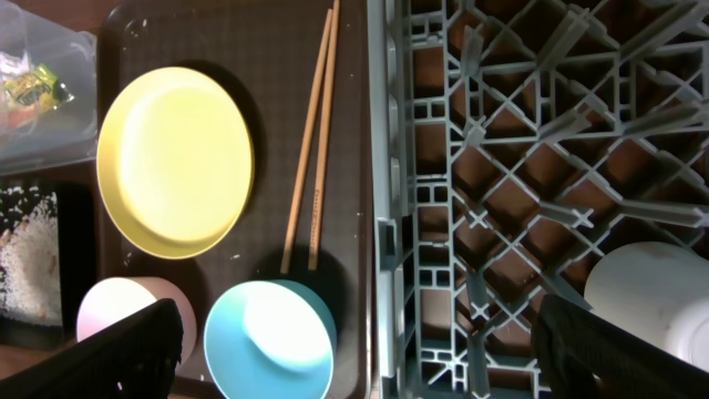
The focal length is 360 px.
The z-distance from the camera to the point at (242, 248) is 35 centimeters.
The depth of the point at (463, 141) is 27 centimeters.
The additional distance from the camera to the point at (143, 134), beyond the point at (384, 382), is 16 centimeters.
